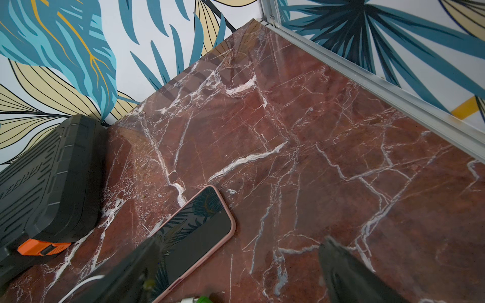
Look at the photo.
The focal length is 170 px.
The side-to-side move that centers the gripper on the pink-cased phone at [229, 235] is 0.01 meters left.
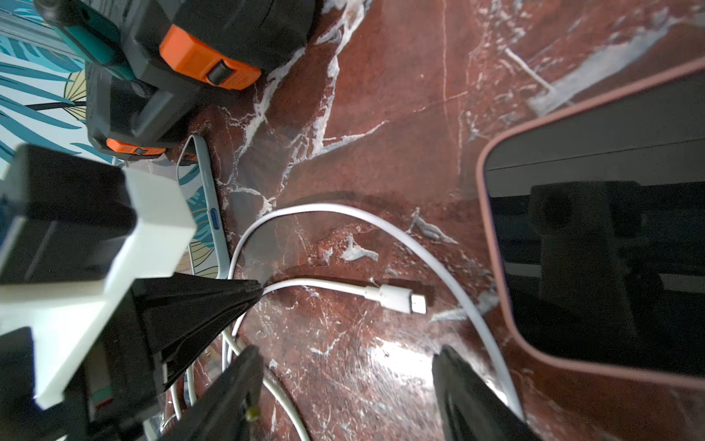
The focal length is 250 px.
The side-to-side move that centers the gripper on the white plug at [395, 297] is 0.02 meters right.
